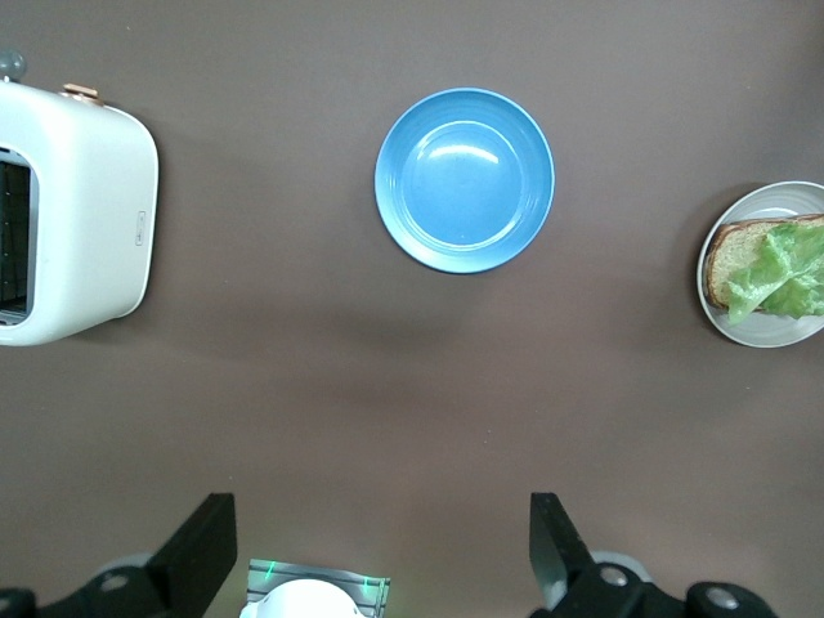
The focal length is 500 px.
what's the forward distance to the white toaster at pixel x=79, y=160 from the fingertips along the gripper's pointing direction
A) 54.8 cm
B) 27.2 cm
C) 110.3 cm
B
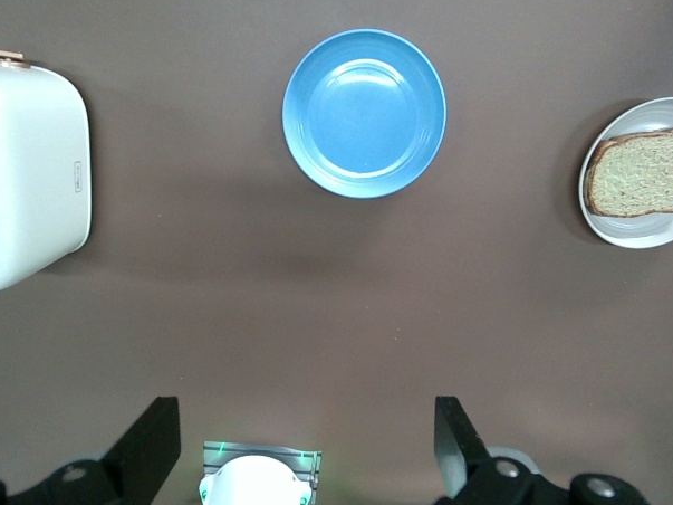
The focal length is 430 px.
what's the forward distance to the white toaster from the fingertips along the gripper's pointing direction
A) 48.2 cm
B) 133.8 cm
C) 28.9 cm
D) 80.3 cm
C
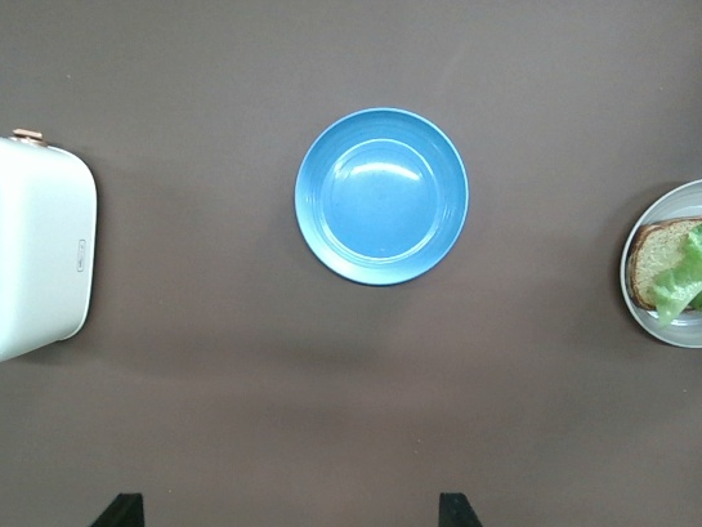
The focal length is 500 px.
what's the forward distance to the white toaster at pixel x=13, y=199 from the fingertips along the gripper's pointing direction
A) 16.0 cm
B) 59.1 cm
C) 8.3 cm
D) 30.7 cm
D
